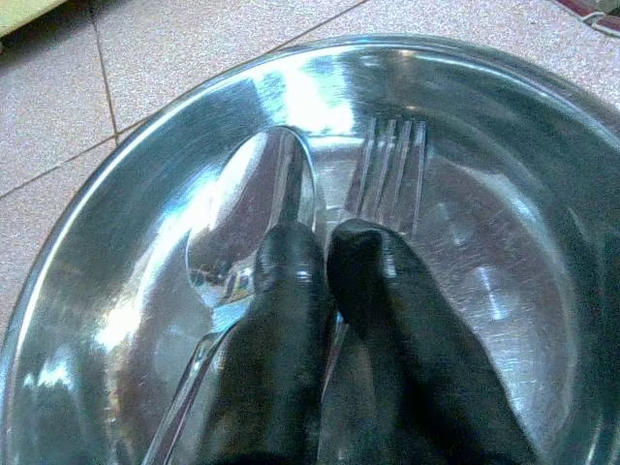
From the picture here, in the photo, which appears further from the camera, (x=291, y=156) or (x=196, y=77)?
(x=196, y=77)

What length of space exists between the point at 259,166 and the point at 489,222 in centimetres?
7.6

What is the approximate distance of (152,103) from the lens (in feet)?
0.609

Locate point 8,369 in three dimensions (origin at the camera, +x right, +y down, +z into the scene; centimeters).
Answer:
(-8.3, 3.7, 10.5)

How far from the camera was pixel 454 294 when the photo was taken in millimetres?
107

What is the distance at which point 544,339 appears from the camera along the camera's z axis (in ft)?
0.322

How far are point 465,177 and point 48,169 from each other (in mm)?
185

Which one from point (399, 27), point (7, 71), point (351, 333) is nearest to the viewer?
point (351, 333)

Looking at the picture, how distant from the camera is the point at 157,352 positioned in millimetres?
123

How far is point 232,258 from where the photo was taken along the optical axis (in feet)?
0.406

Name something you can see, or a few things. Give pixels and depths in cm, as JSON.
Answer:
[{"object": "steel plate", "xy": [504, 126], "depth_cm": 11.6}, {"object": "spoon", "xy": [253, 219], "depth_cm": 12.6}]

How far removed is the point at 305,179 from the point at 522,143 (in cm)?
6.7

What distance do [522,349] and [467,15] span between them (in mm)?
133

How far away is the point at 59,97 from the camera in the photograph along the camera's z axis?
0.208 meters

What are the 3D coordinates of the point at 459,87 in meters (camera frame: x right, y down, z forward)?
(0.045, -0.044, 0.119)

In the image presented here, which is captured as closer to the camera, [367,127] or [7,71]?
[367,127]

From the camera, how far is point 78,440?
10.7 cm

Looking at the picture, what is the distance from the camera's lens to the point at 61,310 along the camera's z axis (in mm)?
120
